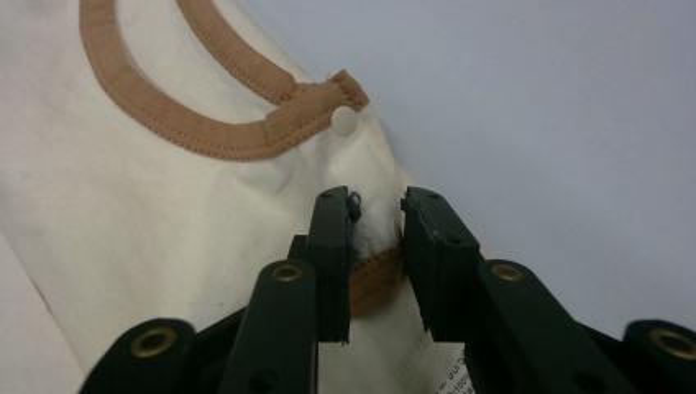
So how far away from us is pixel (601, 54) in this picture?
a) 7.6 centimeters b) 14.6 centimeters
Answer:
b
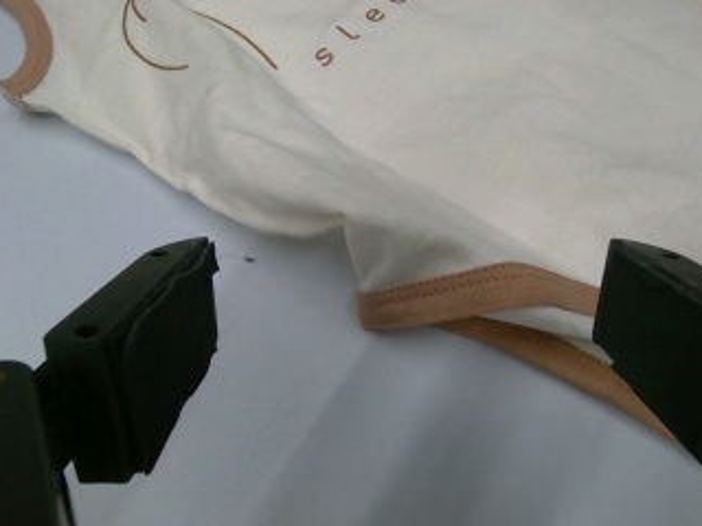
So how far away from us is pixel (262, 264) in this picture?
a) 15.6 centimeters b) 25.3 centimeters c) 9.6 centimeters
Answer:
a
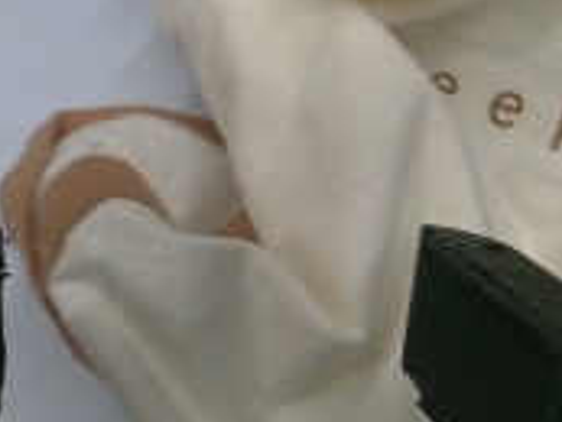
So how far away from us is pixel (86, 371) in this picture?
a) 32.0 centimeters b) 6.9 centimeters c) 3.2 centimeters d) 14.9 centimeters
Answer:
d
